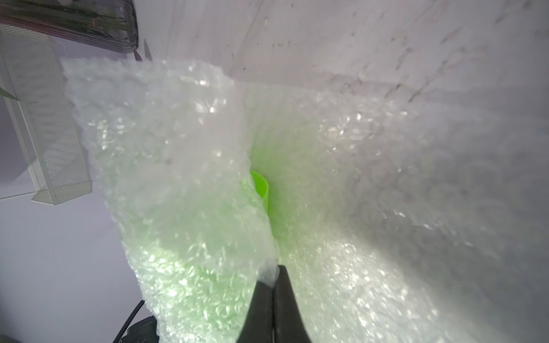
**Question:** how do i move the hand so it points straight at the bubble wrap located at 409,194, left/right and up/down
(in millimeters)
**Answer:** right 56mm / up 43mm

**Question:** How far does the bubble wrap located at 409,194 lie from the point of view of this shot (millimeters)?
**Answer:** roughly 79mm

